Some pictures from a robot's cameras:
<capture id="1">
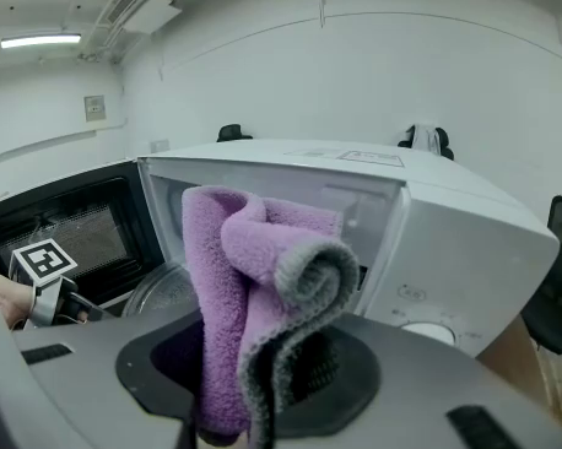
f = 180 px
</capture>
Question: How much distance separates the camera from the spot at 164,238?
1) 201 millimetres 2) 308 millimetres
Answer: 2

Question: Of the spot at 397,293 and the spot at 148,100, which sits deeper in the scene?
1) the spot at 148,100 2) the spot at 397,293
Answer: 1

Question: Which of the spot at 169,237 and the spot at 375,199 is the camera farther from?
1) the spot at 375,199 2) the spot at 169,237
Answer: 2

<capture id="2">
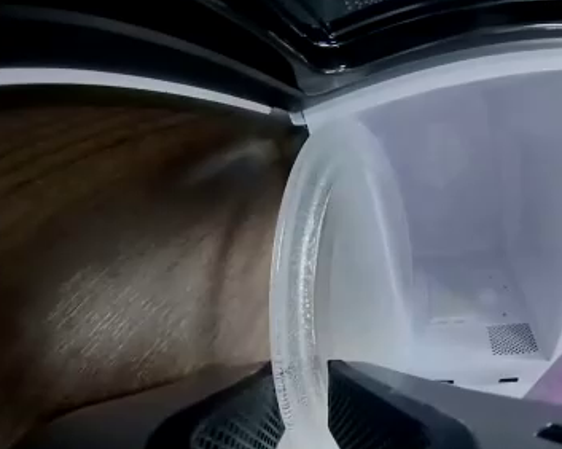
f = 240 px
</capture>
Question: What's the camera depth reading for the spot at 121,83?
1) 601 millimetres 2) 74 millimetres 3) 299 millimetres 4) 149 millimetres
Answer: 2

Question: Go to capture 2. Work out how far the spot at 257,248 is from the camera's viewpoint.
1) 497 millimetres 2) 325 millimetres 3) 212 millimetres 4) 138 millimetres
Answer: 4

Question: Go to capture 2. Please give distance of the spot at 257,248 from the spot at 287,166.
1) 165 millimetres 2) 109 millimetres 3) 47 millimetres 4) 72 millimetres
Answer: 4

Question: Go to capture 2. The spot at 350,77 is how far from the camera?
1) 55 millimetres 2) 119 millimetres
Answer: 2

